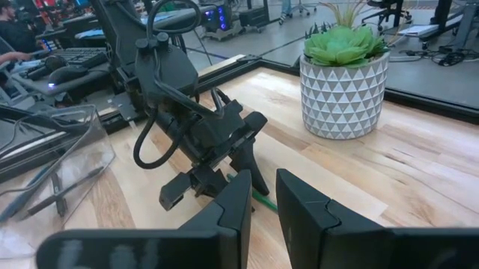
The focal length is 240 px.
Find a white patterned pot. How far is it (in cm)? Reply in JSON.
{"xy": [341, 90], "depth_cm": 35.3}
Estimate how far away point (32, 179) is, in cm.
47.3
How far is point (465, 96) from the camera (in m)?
1.858
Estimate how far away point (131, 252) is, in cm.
3.5
